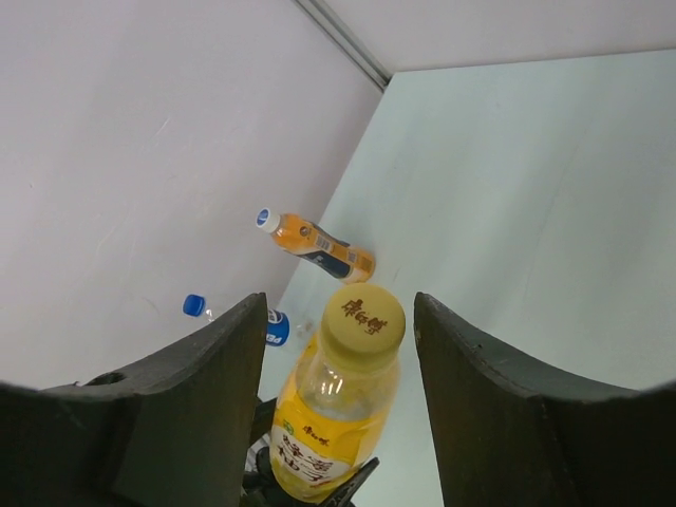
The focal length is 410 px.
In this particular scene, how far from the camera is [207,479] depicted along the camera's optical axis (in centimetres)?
8.6

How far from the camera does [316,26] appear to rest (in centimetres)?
78.6

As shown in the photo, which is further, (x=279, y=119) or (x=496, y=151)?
(x=279, y=119)

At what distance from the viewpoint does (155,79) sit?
0.65m

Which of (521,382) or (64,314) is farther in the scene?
(64,314)

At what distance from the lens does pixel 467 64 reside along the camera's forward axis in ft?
2.37

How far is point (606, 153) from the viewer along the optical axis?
1.659 feet

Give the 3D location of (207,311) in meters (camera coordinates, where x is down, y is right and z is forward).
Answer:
(0.080, -0.197, 0.602)

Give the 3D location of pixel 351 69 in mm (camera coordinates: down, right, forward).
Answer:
(-391, 18, 860)

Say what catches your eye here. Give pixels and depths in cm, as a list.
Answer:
- yellow cap (362,321): 15.3 cm

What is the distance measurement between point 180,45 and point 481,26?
1.549 feet

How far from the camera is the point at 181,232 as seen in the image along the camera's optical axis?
73.9 cm

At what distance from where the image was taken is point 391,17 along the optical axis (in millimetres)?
702

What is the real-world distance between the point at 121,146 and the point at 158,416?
2.268 ft

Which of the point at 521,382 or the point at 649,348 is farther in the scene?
the point at 649,348

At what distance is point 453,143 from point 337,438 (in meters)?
0.59

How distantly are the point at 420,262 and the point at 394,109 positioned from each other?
0.35 meters

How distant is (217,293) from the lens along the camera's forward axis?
0.81 meters
